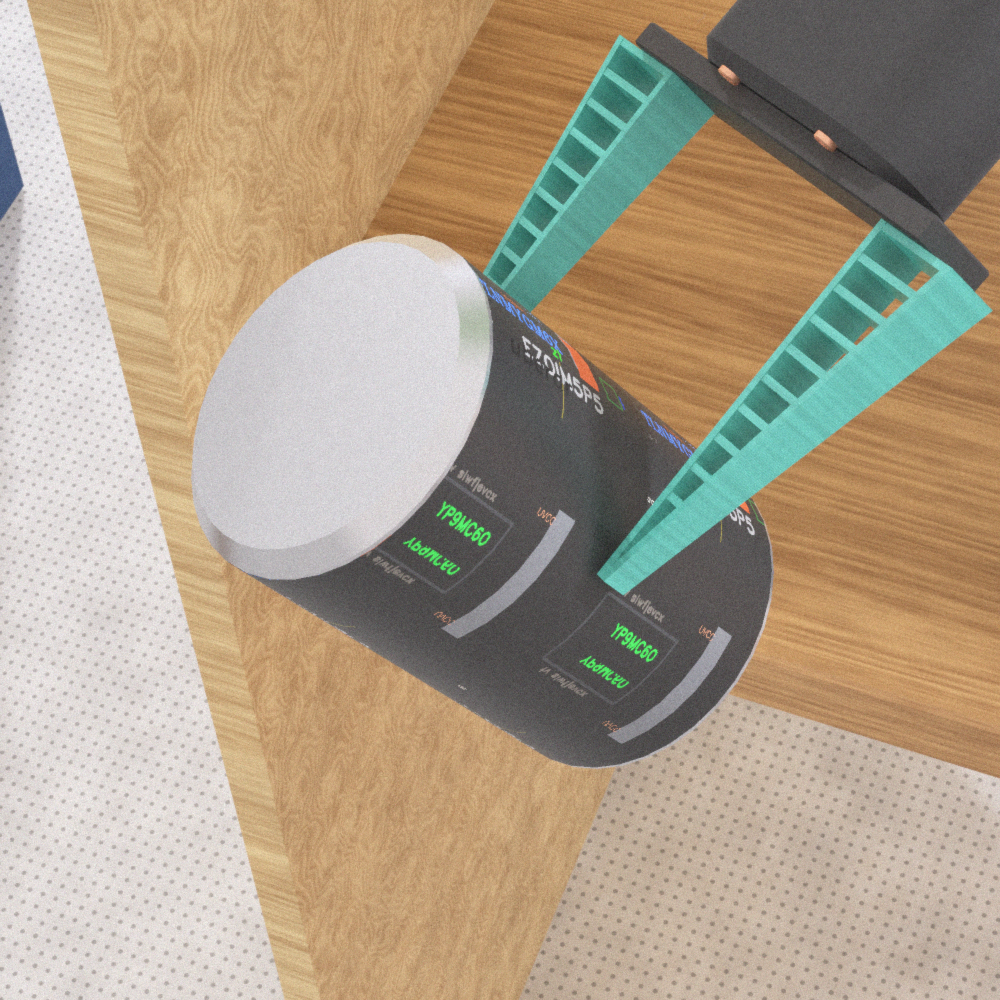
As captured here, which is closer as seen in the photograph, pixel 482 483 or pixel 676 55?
pixel 482 483

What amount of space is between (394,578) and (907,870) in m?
1.27

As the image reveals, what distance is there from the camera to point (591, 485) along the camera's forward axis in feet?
1.58

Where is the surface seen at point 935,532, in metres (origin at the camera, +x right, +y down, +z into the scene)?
(0.144, 0.011, 0.825)

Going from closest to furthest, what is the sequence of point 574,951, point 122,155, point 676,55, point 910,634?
point 676,55 → point 122,155 → point 910,634 → point 574,951

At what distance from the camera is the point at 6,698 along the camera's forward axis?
1788 millimetres

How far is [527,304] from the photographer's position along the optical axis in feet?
1.77

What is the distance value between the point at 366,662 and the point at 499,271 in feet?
1.79

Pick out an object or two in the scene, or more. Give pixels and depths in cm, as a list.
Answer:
- can (471, 504): 46.0 cm

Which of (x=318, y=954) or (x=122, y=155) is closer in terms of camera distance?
(x=122, y=155)

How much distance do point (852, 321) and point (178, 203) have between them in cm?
31.2

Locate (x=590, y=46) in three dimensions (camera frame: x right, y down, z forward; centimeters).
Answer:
(3.5, -17.5, 96.3)

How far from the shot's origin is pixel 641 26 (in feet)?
3.18

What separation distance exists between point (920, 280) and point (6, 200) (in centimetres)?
129.9

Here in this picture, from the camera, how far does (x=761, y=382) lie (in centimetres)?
47.9

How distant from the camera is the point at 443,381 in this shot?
0.46 m

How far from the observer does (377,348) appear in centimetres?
47.3

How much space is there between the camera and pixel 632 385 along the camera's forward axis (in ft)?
2.84
